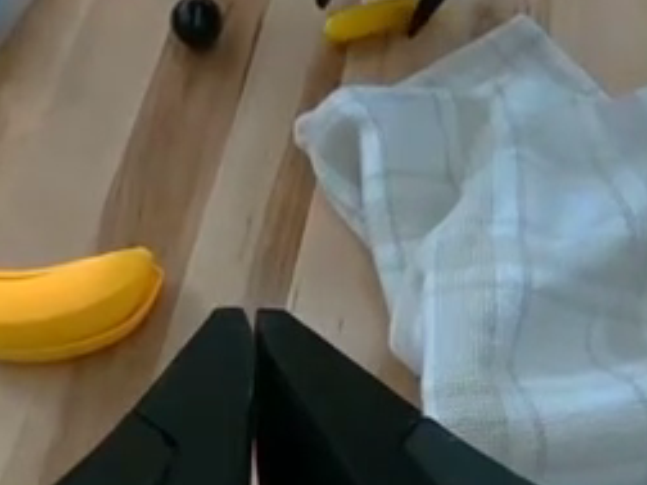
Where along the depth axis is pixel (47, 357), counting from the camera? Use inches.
12 in from the camera.
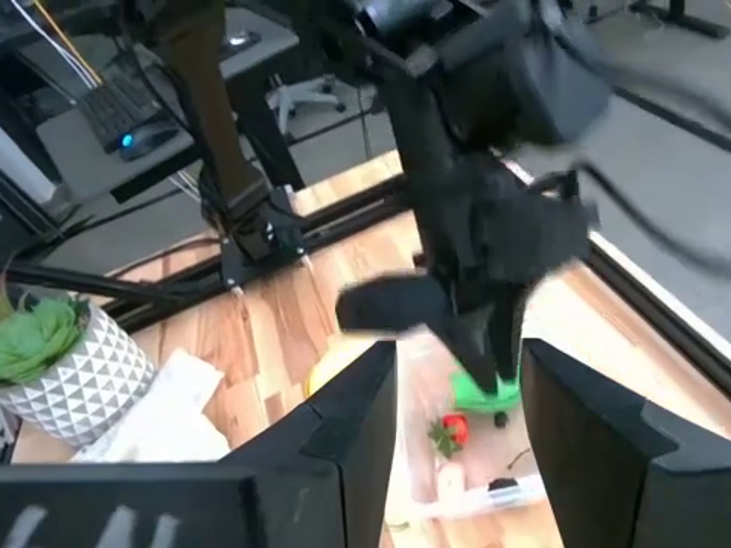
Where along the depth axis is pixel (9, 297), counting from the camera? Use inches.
23 in from the camera.
